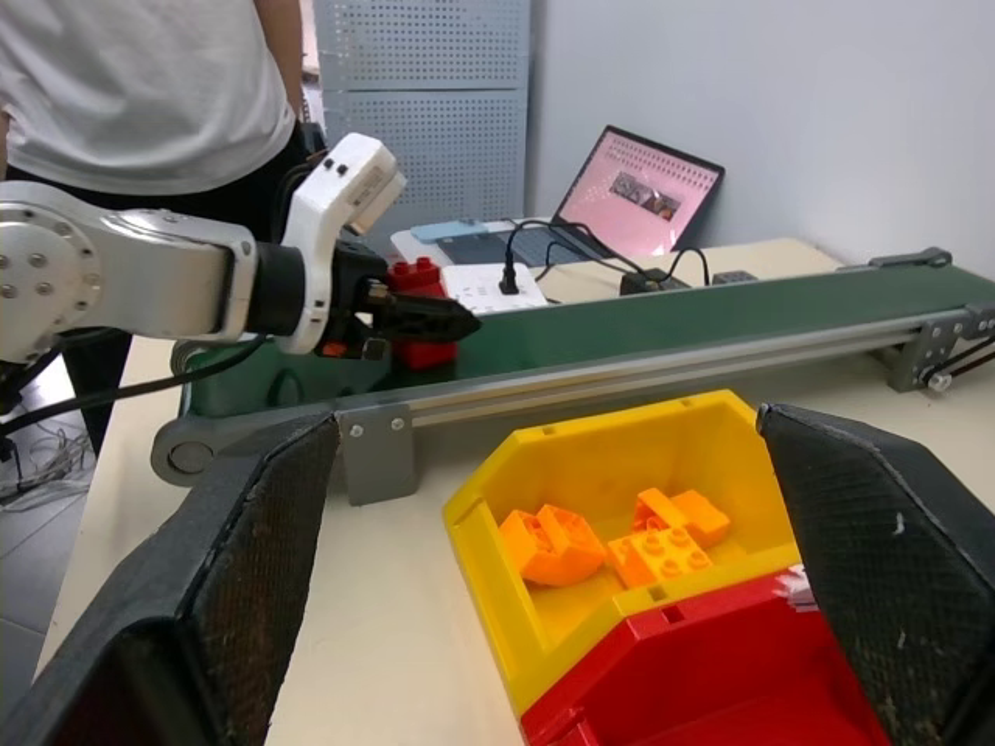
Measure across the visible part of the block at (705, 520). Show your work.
Actual span ≈ 3.3 cm
Endpoints: (685, 493), (720, 540)
Span in pixels = √((720 − 685)² + (540 − 493)²) = 59 px
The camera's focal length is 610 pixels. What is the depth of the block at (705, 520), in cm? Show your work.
Distance from the camera = focal length × actual span ÷ span in pixels = 610 × 3.3 ÷ 59 = 34.1 cm
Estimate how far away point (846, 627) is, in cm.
7.8
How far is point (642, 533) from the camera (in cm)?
32.2
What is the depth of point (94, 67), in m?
0.754
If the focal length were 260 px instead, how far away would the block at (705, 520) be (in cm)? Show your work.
Distance from the camera = focal length × actual span ÷ span in pixels = 260 × 3.3 ÷ 59 = 14.5 cm
